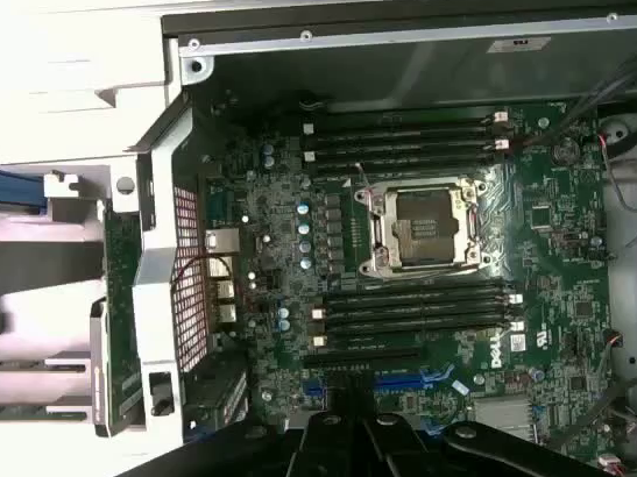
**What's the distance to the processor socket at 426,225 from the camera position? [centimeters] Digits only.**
35.0

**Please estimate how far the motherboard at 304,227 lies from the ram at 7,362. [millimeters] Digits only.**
259

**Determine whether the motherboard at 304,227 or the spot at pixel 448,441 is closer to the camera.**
spot at pixel 448,441

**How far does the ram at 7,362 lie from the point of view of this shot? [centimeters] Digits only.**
36.2

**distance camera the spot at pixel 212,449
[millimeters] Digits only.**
92

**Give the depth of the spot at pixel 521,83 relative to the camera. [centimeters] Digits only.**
31.2

